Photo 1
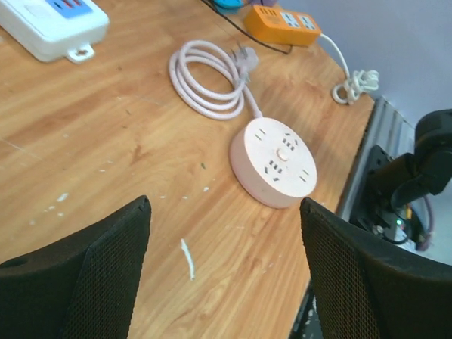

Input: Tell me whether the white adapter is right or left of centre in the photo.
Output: left
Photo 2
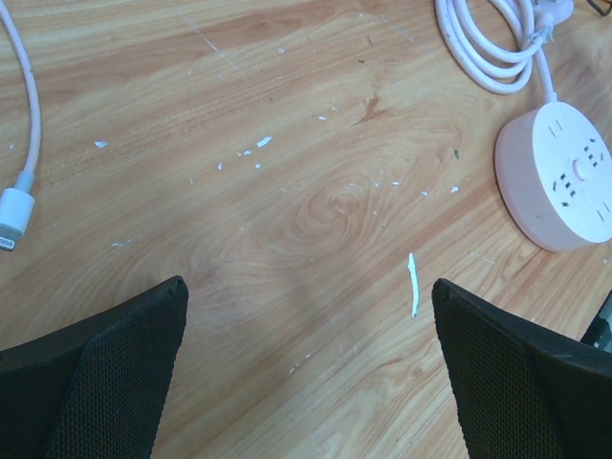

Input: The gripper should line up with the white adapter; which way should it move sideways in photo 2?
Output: right
